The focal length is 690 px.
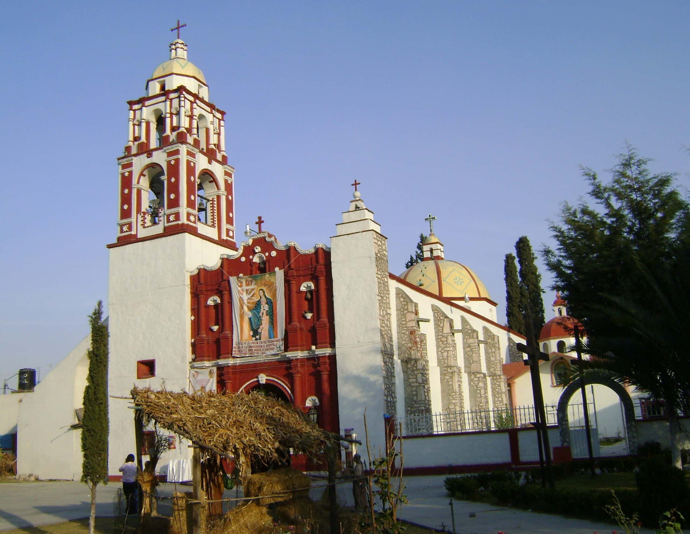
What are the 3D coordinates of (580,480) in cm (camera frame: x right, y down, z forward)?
(589, 532, 1712)

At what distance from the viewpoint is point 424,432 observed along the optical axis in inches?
967

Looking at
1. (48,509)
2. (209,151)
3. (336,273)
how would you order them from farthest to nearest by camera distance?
(209,151), (336,273), (48,509)

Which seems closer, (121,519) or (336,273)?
(121,519)

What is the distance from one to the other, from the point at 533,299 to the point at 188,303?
28.8 metres

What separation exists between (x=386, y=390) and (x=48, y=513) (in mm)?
11333

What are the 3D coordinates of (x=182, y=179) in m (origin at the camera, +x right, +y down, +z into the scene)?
(-6.84, -3.71, 28.98)

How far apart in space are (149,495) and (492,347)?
1110 inches

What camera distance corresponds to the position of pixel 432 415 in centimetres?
2362

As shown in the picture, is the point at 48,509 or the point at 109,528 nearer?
the point at 109,528

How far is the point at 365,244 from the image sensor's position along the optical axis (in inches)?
992

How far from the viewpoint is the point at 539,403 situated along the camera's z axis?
15.2 meters

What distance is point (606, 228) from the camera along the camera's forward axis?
19266mm

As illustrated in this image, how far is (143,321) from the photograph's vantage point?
28328 millimetres

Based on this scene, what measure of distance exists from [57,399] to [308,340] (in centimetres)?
1257

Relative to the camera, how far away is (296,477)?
11820 mm

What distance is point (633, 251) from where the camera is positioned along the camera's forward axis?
1800 cm

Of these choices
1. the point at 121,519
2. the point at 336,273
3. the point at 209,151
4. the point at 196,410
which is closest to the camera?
the point at 196,410

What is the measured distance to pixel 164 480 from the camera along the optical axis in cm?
2456

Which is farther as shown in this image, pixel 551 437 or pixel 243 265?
pixel 243 265

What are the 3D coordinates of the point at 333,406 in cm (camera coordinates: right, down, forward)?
(-43, 501, 2475)

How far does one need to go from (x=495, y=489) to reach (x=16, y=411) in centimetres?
2916

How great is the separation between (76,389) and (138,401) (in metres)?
21.0
